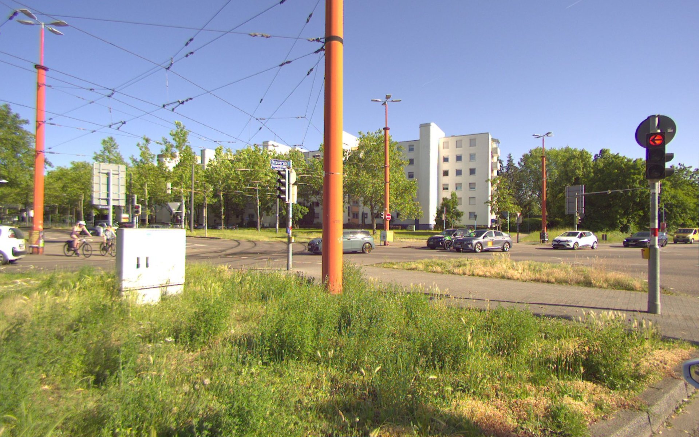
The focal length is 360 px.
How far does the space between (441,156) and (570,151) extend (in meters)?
28.0

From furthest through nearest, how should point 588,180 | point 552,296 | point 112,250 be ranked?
1. point 588,180
2. point 552,296
3. point 112,250

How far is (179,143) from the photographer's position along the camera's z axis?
145ft

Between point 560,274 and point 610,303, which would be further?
point 560,274

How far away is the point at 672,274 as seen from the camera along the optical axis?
36.5 ft

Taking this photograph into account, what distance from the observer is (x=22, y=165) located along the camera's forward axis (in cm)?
5541

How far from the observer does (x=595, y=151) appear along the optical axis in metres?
77.9

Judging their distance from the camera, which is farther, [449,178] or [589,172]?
[449,178]

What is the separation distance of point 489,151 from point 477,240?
54959 millimetres

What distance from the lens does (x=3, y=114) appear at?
5453 cm

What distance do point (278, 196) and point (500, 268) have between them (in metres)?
7.78

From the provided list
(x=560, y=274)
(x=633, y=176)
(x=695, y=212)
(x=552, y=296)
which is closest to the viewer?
(x=552, y=296)

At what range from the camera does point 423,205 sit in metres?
70.9

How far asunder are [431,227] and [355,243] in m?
45.9

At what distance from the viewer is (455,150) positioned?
72.2 metres

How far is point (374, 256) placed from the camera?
17.3 metres

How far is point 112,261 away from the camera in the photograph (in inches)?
262

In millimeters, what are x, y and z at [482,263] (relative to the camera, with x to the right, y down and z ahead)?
(4402, 1386, 12112)

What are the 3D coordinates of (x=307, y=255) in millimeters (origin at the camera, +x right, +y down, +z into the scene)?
(-2328, 1724, 18484)

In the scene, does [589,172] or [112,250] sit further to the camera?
[589,172]

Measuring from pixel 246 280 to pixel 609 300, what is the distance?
758 centimetres

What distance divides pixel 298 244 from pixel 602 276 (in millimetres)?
21498

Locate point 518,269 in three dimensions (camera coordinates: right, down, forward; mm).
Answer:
(5211, 1462, 11249)
